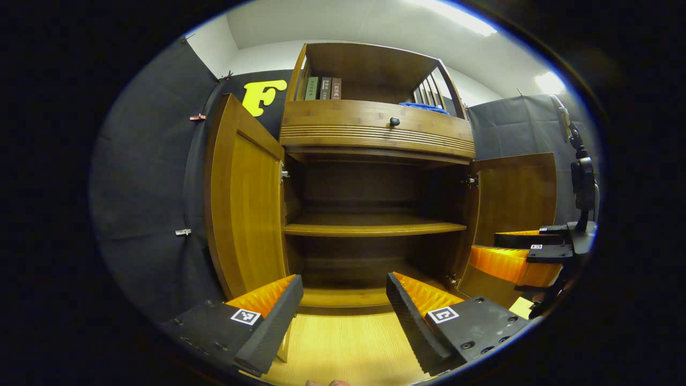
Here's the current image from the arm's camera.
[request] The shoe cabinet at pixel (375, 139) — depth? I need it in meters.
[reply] roughly 0.396 m
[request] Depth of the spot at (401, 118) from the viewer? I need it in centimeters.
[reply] roughly 39.8 cm
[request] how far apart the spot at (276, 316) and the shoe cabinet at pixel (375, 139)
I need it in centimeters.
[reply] roughly 42.0 cm
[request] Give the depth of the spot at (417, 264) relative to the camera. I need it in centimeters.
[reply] roughly 73.1 cm
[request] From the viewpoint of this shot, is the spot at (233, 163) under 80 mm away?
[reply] nope
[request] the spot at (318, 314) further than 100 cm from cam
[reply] nope
